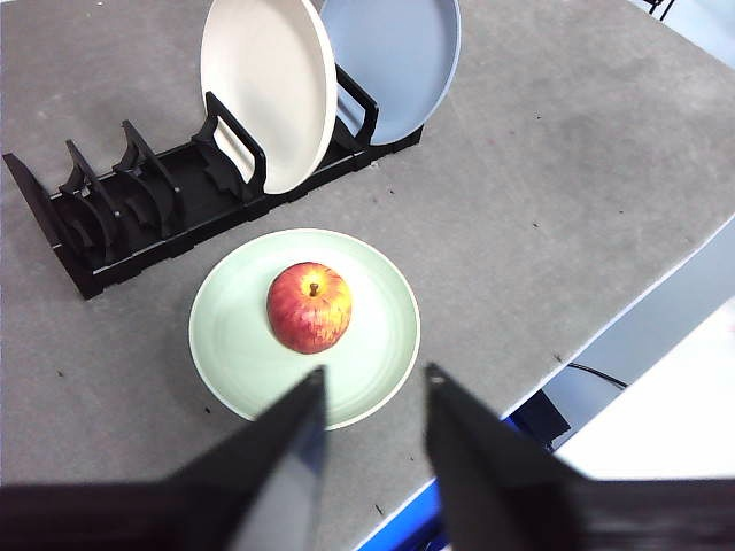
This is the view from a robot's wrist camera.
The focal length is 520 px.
| estimated depth of the green plate at pixel [241, 361] | 44.9 cm. |
| the apple at pixel [310, 299] grasp width | 6.9 cm. |
| the rack at pixel [182, 215] depth estimate | 47.8 cm. |
